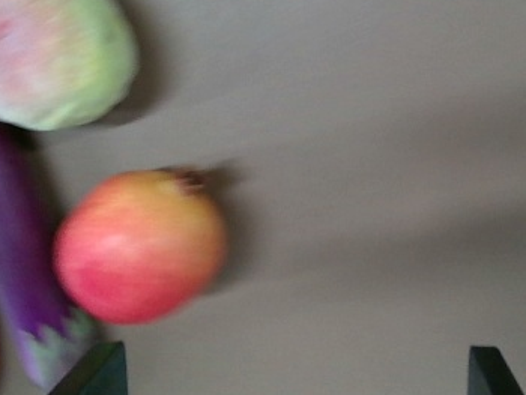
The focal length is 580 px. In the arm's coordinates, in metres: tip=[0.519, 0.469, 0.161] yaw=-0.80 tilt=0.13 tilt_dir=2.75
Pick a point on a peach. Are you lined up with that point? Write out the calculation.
Peach: at (47, 44)
Spot straight below the gripper: (352, 207)
Offset right in the image ≈ -0.129 m
Offset up in the image ≈ 0.091 m
Image right, in the arm's axes = (cos(yaw), sin(yaw)) = (cos(-0.80), sin(-0.80)) = (0.697, -0.717)
Image up, in the arm's axes = (-sin(yaw), cos(yaw)) = (0.717, 0.697)
Move = offset right · image right + offset up · image up = -0.129 · (0.697, -0.717) + 0.091 · (0.717, 0.697) = (-0.025, 0.156) m
Goal = tip + move = (0.519, 0.469) + (-0.025, 0.156) = (0.494, 0.625) m
Length of the move = √((-0.025)² + 0.156²) = 0.158 m
Lined up (within 0.02 m)? 0.158 ≥ 0.02, so no
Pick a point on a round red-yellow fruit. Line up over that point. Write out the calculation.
Round red-yellow fruit: at (142, 247)
Spot straight below the gripper: (352, 207)
Offset right in the image ≈ -0.093 m
Offset up in the image ≈ -0.003 m
Image right, in the arm's axes = (cos(yaw), sin(yaw)) = (cos(-0.80), sin(-0.80)) = (0.697, -0.717)
Image up, in the arm's axes = (-sin(yaw), cos(yaw)) = (0.717, 0.697)
Move = offset right · image right + offset up · image up = -0.093 · (0.697, -0.717) + (-0.003) · (0.717, 0.697) = (-0.067, 0.065) m
Goal = tip + move = (0.519, 0.469) + (-0.067, 0.065) = (0.452, 0.534) m
Length of the move = √((-0.067)² + 0.065²) = 0.093 m
Lined up to begin with (within 0.02 m)? 0.093 ≥ 0.02, so no
